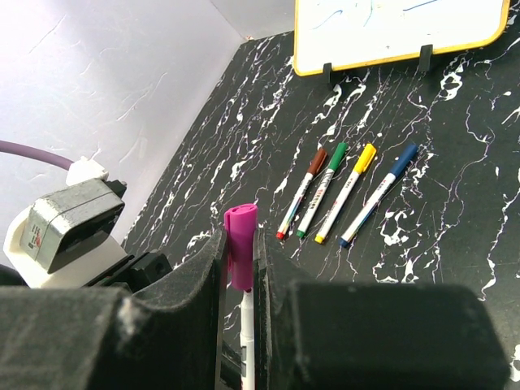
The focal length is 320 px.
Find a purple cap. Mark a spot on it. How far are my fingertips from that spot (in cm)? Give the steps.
Where the fingertips would meet: pixel (243, 234), depth ≈ 14.9 cm
Purple cap: pixel (240, 217), depth ≈ 14.1 cm
Forward = object depth - fingertip depth = 14.1 - 14.9 = -0.8 cm
Right of the fingertips ≈ -0.1 cm
Down from the fingertips ≈ -0.8 cm
Distance = √(forward² + right² + down²) = √((-0.8)² + (-0.1)² + (-0.8)²) = 1.1 cm
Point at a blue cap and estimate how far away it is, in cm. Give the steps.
Location: (410, 150)
Edge pixels: (393, 174), (415, 144)
Apparent size = √((415 - 393)² + (174 - 144)²) = 37 px
Physical size ≈ 4.2 cm
Depth = focal length · physical size / apparent size = 320 · 4.2 / 37 = 36.3 cm
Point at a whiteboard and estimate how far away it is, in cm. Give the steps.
Location: (349, 34)
Edge pixels: (295, 37), (496, 37)
Apparent size = 496 - 295 = 201 px
Physical size ≈ 29.2 cm
Depth = focal length · physical size / apparent size = 320 · 29.2 / 201 = 46.5 cm
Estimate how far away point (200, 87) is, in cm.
80.8
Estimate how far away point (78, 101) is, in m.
0.650
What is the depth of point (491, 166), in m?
0.310
